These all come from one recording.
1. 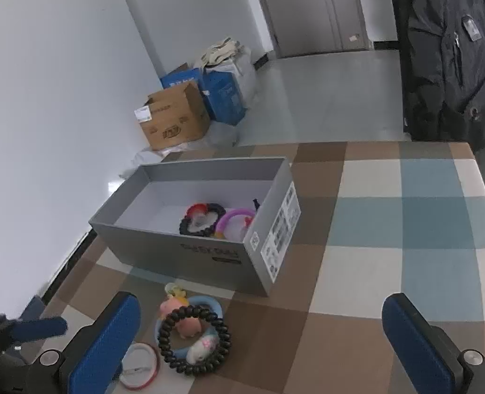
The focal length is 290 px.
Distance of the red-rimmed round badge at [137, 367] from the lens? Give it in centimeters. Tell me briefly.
Maybe 19.2 centimetres.
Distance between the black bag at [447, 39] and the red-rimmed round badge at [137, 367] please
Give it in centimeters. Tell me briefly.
Around 53.1 centimetres, point to point.
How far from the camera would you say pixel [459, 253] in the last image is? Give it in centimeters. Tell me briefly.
Maybe 17.4 centimetres.
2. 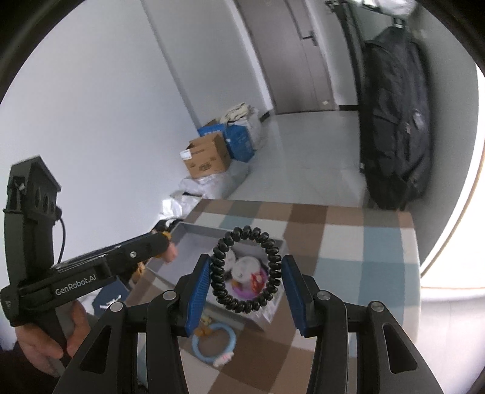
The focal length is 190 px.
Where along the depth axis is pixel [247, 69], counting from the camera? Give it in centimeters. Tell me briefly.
Pixel [247, 69] sits about 180.9 centimetres away.
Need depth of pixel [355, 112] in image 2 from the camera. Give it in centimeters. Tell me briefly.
Roughly 175.9 centimetres.
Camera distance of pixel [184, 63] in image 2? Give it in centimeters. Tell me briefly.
Maybe 106.9 centimetres.
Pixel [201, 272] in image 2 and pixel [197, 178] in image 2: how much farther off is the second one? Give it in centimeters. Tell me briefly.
Roughly 112.5 centimetres.
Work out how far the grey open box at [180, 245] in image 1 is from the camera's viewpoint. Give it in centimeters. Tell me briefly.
I'd say 20.9 centimetres.
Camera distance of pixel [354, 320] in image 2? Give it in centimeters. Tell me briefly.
6.1 centimetres.
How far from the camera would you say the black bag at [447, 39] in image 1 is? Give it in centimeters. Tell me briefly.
29.3 centimetres or so.
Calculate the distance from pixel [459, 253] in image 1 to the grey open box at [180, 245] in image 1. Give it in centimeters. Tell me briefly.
Somewhere around 21.5 centimetres.
